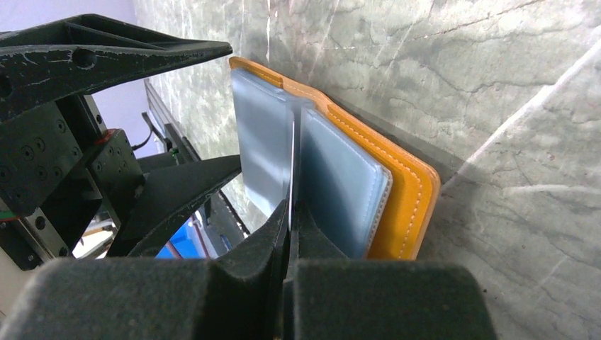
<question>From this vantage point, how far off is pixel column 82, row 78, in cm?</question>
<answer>I'd estimate 13cm.</answer>
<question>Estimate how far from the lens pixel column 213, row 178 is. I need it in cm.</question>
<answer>21cm or so.</answer>
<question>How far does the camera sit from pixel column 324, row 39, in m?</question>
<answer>Maybe 0.13m.</answer>
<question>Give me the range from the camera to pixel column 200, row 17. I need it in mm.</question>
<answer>About 254mm from the camera.</answer>
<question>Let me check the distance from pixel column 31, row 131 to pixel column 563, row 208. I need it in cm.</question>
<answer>19cm</answer>
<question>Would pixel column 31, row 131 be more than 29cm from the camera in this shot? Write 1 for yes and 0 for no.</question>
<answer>0</answer>
